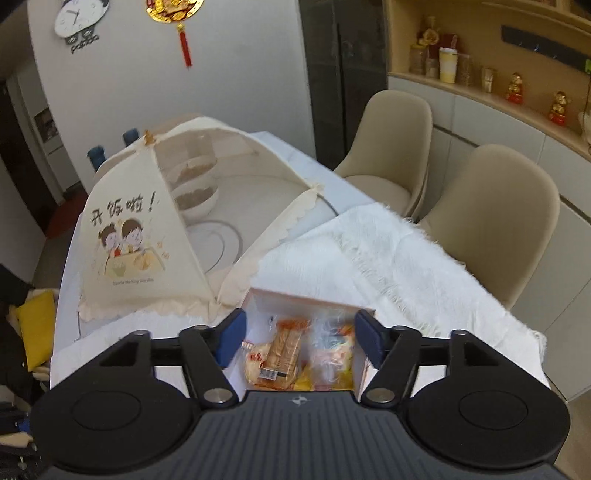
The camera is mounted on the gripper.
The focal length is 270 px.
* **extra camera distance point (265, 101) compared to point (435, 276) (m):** 1.317
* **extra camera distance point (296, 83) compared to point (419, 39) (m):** 0.773
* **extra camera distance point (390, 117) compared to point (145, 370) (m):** 1.066
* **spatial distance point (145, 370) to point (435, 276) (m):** 0.508
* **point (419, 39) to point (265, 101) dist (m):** 1.164
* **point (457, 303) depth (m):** 0.426
